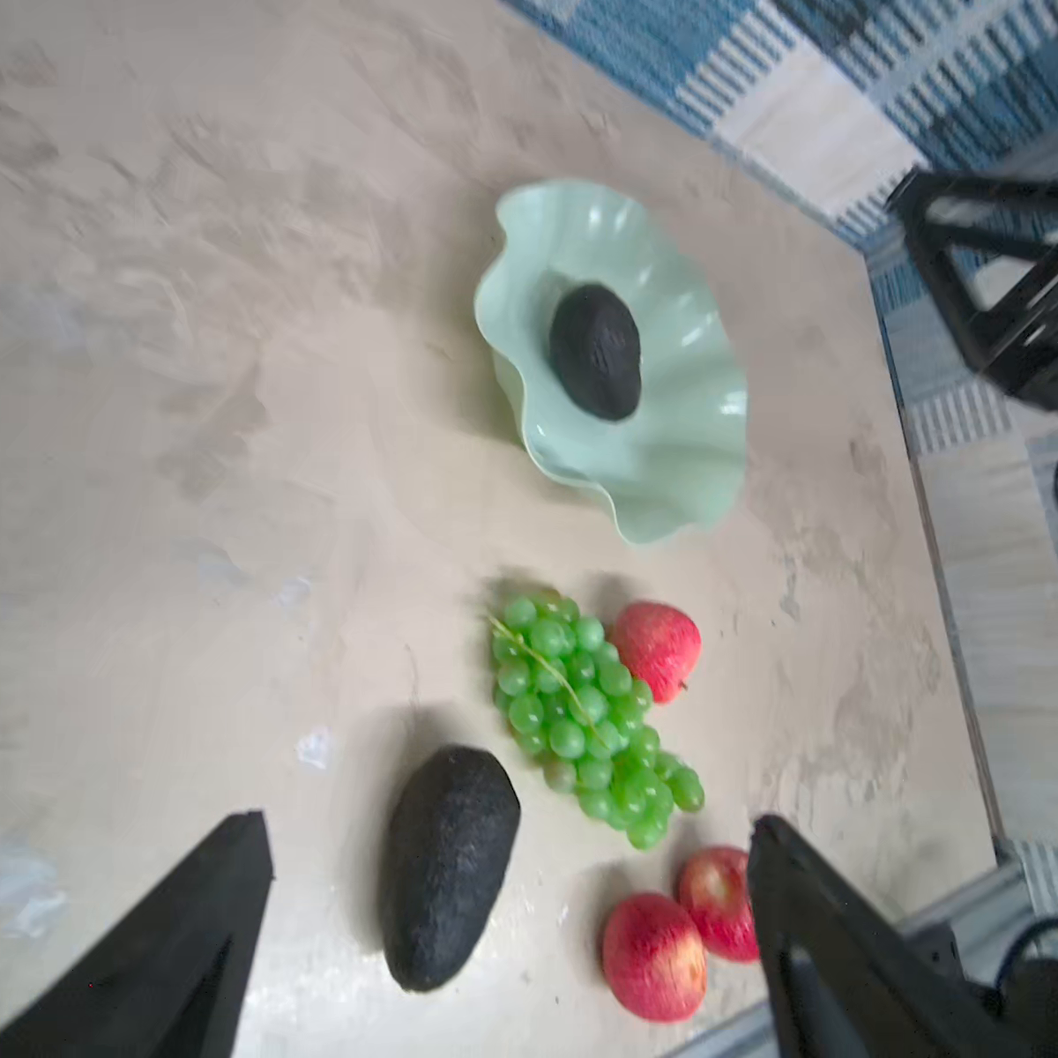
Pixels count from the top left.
How wide do my fingers need to spread to hold the dark avocado seen at 458,809? 2.1 inches.
How far into the scene is the mint-green fruit bowl seen at 663,460, counting from the camera? 17.0 inches.
What's the camera's distance to the dark avocado seen at 458,809? 10.1 inches.
